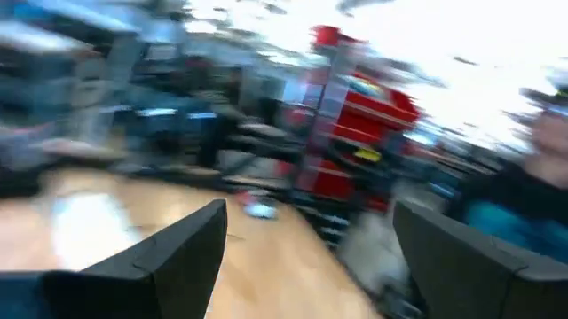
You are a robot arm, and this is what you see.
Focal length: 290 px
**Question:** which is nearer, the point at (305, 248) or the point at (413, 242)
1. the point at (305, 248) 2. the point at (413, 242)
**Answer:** 2

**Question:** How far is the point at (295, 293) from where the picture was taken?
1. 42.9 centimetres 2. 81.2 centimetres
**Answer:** 1

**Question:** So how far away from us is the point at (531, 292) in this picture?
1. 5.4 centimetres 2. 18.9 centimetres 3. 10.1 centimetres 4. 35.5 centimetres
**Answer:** 1

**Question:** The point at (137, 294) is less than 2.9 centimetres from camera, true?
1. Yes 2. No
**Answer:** 2

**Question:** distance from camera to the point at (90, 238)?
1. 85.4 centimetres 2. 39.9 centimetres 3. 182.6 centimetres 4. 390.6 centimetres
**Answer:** 2

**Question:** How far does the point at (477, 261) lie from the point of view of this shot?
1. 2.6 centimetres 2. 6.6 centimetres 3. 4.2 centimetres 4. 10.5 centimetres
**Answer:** 2

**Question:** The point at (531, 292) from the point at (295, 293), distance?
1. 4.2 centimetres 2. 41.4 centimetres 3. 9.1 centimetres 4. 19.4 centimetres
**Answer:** 2

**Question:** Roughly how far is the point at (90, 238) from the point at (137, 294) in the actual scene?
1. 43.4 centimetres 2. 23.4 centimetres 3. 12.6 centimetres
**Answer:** 1

